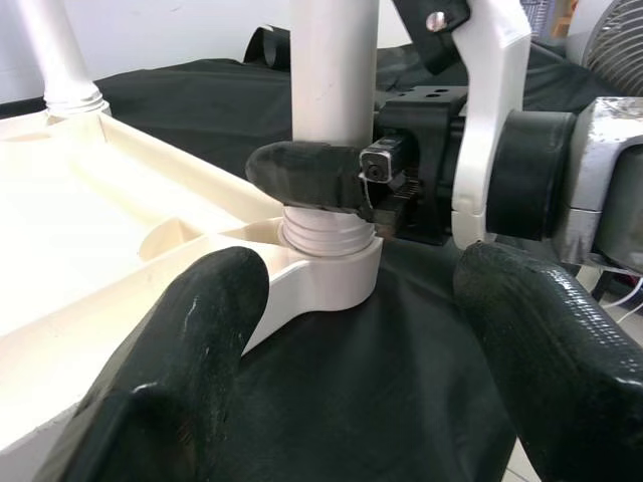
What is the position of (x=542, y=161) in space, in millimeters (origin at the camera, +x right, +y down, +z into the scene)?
(67, -25, 128)

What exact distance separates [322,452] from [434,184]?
105mm

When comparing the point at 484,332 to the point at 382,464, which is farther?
the point at 382,464

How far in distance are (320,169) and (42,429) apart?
123mm

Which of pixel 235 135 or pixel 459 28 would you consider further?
pixel 235 135

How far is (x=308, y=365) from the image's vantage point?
18.0 cm

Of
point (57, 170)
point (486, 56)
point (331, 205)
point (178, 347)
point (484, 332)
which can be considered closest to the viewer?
point (178, 347)

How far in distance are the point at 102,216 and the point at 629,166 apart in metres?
0.267

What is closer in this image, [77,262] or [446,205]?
[446,205]

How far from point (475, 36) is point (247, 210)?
0.517 feet

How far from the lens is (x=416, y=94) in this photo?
0.160m

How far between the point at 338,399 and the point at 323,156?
99 mm

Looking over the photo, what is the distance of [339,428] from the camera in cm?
15.7

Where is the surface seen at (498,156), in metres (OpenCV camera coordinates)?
(0.056, -0.028, 0.134)

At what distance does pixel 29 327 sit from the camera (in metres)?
0.141

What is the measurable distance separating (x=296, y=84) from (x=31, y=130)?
0.290 meters

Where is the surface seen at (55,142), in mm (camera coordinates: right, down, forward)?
(-218, -79, 324)

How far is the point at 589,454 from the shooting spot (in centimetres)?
5.9

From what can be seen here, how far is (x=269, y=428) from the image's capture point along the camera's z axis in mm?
155

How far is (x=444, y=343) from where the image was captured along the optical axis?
19.4 centimetres

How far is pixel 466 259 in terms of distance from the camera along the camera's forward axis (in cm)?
9.6

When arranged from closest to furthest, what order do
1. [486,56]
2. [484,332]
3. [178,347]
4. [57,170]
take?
[178,347] → [484,332] → [486,56] → [57,170]

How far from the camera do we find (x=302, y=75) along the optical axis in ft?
0.544
